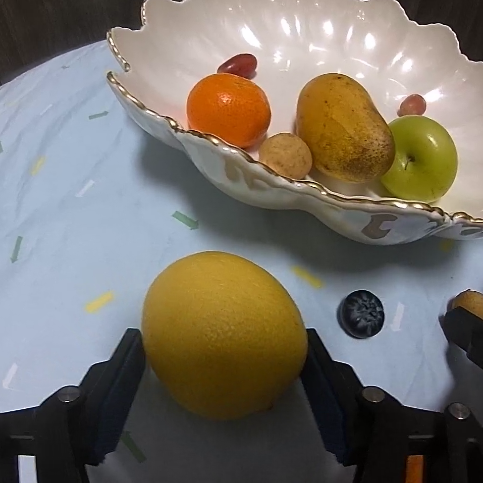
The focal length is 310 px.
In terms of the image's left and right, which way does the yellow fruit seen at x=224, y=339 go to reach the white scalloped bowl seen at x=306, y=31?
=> Right.
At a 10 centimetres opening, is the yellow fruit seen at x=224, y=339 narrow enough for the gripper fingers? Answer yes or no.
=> Yes.
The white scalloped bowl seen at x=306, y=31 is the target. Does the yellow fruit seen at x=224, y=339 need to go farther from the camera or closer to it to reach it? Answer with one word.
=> Farther.
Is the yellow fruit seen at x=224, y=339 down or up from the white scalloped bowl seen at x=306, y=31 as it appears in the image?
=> Down.
